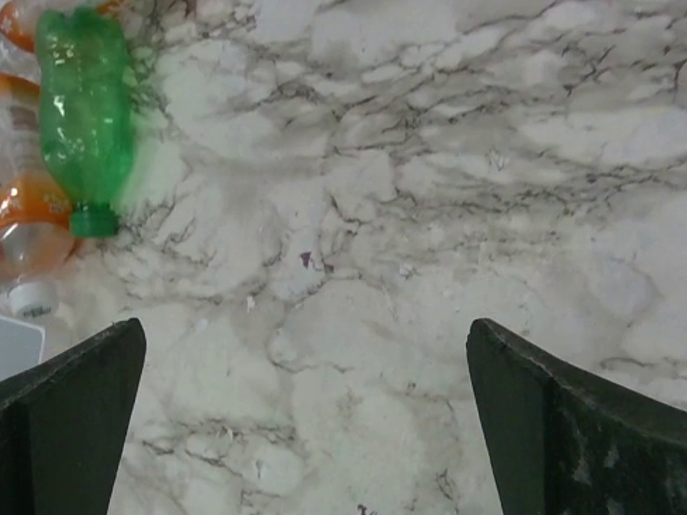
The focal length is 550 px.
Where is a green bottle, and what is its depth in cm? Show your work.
Location: (82, 47)
Opposite edges: (79, 9), (92, 236)
Span in pixels = sqrt((92 - 79)**2 + (236 - 9)**2) = 227 px
Physical span ~ 16.0 cm
Distance = focal length * physical span / span in pixels = 550 * 16.0 / 227 = 38.8 cm
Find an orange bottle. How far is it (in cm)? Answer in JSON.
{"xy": [6, 208], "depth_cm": 38.0}
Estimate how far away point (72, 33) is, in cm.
38.2
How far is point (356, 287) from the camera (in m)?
0.29
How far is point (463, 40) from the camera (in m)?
0.28
